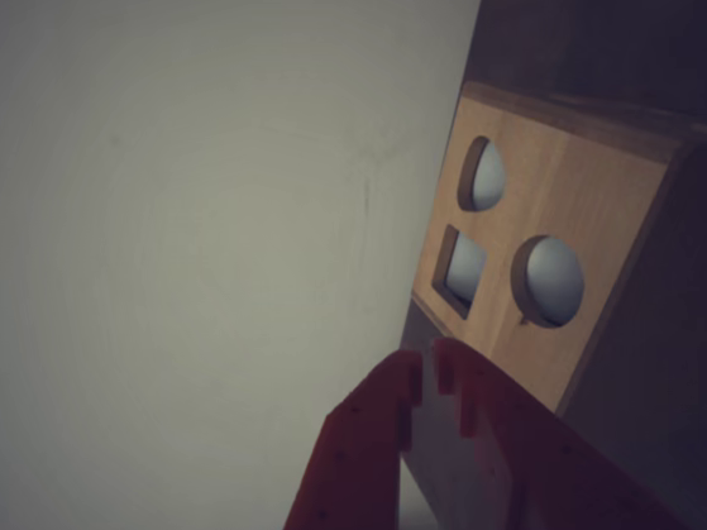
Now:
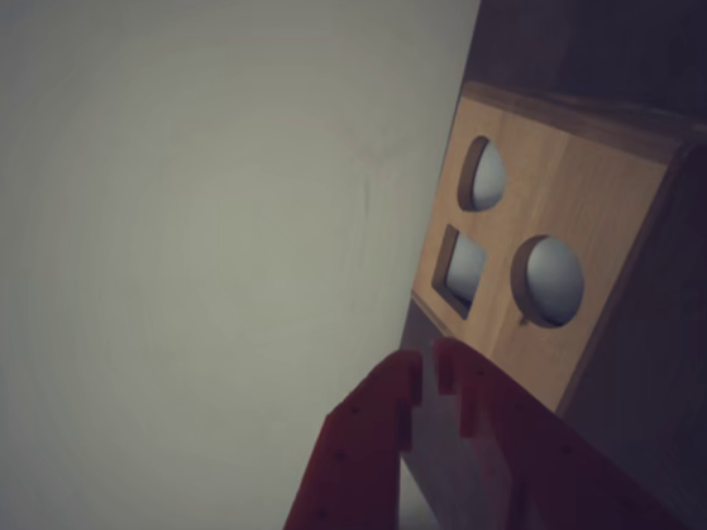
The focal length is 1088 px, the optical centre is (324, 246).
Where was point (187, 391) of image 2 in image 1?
[187, 391]
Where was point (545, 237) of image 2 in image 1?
[545, 237]
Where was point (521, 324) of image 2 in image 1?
[521, 324]
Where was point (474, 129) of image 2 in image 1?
[475, 129]
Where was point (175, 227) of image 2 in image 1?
[175, 227]
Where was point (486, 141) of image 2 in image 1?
[486, 141]
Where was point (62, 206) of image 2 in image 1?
[62, 207]
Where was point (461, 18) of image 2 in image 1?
[460, 18]
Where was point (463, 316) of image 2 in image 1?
[463, 316]
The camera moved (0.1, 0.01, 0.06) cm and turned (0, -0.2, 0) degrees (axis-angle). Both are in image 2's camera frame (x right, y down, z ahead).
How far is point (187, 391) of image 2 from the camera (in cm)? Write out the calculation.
Same point in image 1: (187, 391)
Lens distortion: small
Corrected for the turn = (187, 391) rotated by (0, 0.2, 0) degrees = (191, 391)
Shift in x = 191 - 187 = 4 px, too small to triangulate
Depth ~ 35.4 cm
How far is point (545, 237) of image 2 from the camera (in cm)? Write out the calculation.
Same point in image 1: (545, 237)
Lens distortion: small
Corrected for the turn = (545, 237) rotated by (0, 0.2, 0) degrees = (549, 237)
Shift in x = 549 - 545 = 4 px, too small to triangulate
Depth ~ 28.9 cm
